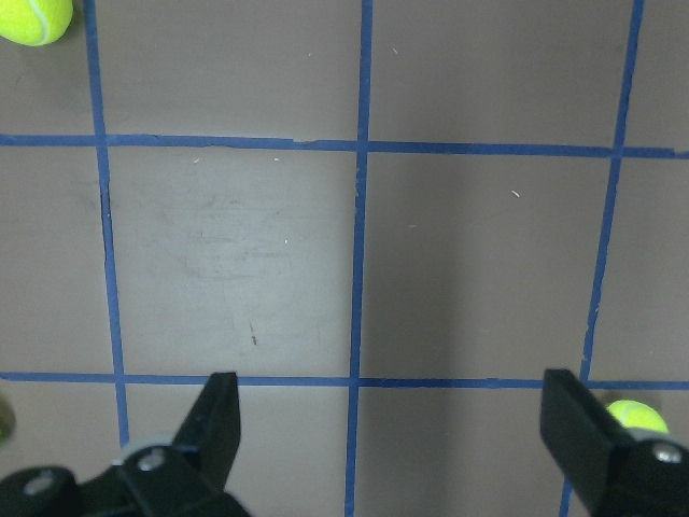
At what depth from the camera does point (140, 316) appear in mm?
503

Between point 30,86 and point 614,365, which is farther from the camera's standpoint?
point 614,365

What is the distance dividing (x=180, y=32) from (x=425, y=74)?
0.220 m

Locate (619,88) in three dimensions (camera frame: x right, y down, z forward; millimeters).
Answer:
(244, -154, 459)

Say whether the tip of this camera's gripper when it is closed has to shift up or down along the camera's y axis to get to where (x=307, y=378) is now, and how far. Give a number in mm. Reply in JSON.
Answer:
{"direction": "down", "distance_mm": 88}

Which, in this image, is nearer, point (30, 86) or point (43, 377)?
point (30, 86)

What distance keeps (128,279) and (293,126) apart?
22.0 centimetres

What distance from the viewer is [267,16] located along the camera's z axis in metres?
0.440

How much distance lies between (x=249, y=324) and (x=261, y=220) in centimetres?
10.7

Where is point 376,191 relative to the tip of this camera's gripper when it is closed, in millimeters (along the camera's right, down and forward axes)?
(10, -101, 318)

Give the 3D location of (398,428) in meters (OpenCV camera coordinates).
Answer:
(0.048, 0.183, 0.537)

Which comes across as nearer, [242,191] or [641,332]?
[242,191]

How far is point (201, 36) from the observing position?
0.443 m

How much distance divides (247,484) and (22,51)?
478mm

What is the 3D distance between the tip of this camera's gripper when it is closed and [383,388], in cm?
38.0

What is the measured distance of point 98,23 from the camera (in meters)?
0.438

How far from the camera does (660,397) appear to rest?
1.752ft

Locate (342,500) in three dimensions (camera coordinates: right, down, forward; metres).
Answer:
(-0.012, 0.270, 0.556)

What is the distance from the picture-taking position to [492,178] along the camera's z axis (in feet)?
1.563

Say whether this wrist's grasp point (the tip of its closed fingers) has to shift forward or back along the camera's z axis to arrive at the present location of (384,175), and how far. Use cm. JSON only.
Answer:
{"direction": "forward", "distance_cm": 31.5}

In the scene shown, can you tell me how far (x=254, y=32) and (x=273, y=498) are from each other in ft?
1.564

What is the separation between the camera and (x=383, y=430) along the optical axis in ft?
1.763

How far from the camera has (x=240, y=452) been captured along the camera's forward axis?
541 millimetres

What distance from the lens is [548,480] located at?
556 millimetres

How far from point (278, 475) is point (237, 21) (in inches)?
18.03
